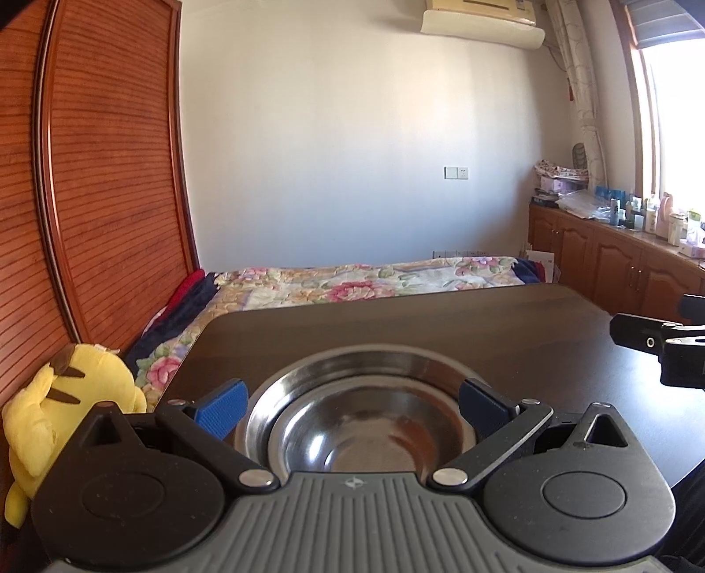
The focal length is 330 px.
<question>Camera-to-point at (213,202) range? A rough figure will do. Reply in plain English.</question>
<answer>The point at (213,202) is at a depth of 7 feet.</answer>
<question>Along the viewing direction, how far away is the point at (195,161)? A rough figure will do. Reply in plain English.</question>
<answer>From the viewpoint of this photo, the point at (195,161) is 7 feet away.</answer>
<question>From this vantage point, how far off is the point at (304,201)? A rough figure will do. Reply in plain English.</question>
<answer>The distance between the camera and the point at (304,201) comes out to 7 feet.</answer>
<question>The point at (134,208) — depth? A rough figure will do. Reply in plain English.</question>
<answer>As far as I can tell, the point at (134,208) is 3 feet from the camera.</answer>
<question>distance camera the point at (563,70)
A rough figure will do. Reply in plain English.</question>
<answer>From where the picture was taken, the point at (563,70) is about 5 feet away.</answer>
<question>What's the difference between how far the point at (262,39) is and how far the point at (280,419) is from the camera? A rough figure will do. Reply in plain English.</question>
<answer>With the point at (280,419) set to zero depth, the point at (262,39) sits at 5 feet.</answer>
